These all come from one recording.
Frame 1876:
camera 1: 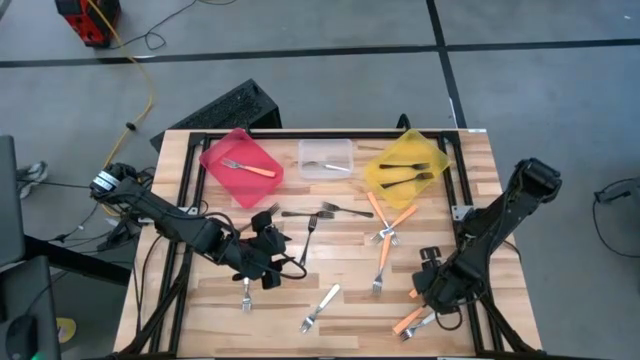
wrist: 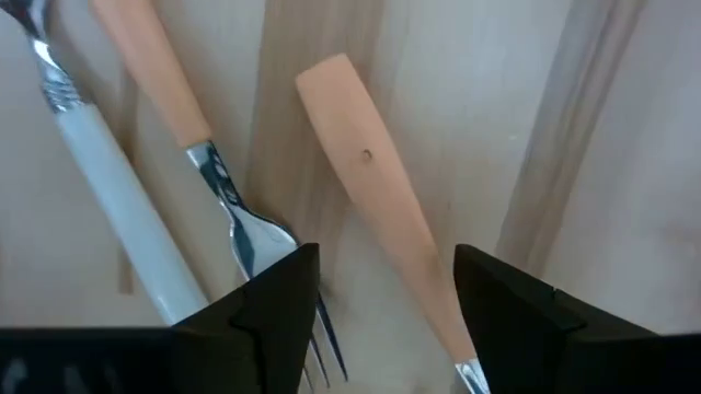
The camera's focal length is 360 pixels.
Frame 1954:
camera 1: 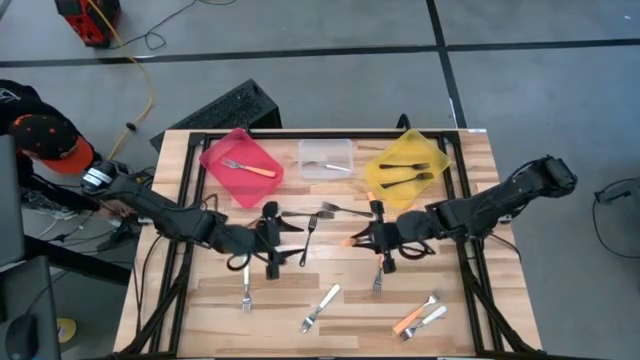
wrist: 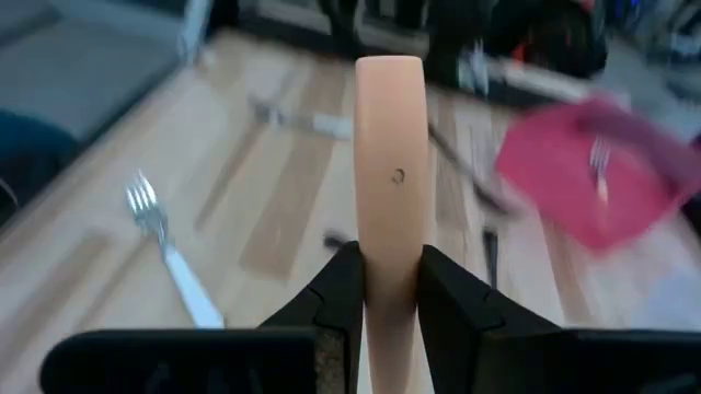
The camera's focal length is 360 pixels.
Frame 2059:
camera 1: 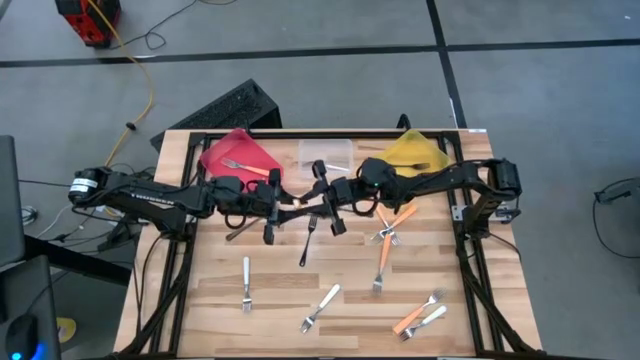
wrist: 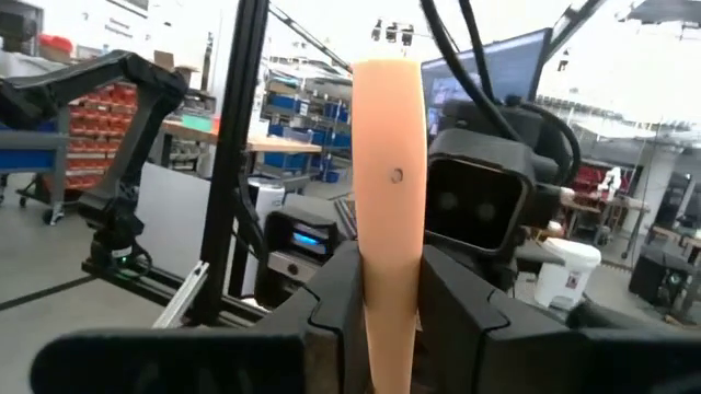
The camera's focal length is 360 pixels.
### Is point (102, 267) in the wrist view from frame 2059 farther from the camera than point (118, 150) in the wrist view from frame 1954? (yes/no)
Yes.

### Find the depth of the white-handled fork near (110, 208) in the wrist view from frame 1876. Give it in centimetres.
12.3 cm.

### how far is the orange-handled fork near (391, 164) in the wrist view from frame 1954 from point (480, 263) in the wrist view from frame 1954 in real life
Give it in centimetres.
31.1 cm.

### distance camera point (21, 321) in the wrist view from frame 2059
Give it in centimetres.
163.7 cm.

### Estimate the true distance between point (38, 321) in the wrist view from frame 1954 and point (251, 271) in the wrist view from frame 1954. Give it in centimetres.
14.9 cm.

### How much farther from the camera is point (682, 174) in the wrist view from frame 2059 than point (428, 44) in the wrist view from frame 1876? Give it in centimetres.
415.3 cm.

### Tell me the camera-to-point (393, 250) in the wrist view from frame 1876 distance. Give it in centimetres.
11.7 cm.

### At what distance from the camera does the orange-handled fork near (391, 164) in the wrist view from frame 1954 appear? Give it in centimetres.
8.5 cm.

